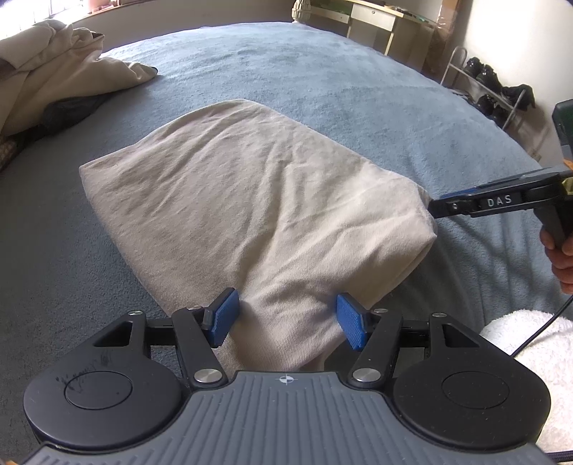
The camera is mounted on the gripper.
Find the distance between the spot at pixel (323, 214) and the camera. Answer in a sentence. In this image, the depth of the spot at pixel (323, 214) is roughly 19 cm.
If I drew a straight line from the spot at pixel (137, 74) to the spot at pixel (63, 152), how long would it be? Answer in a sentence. The direct distance between the spot at pixel (137, 74) and the spot at pixel (63, 152) works out to 20 cm.
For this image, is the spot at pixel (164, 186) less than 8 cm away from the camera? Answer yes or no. No
